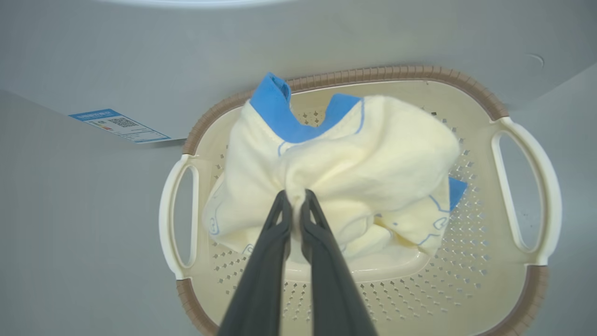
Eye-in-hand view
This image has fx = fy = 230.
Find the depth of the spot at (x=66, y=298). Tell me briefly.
The spot at (x=66, y=298) is at a depth of 371 mm.
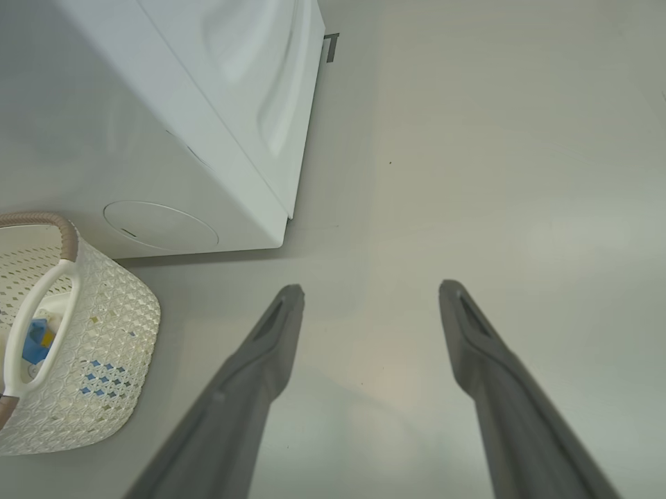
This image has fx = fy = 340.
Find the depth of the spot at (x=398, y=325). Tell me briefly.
The spot at (x=398, y=325) is at a depth of 332 mm.
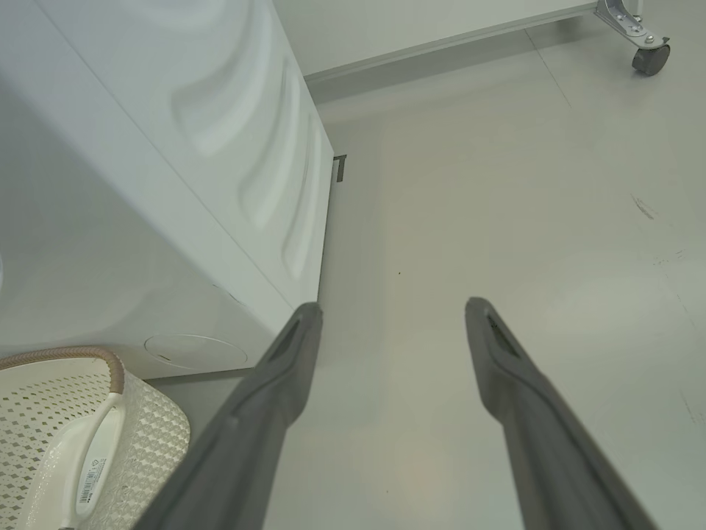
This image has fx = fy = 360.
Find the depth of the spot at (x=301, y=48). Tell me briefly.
The spot at (x=301, y=48) is at a depth of 690 mm.
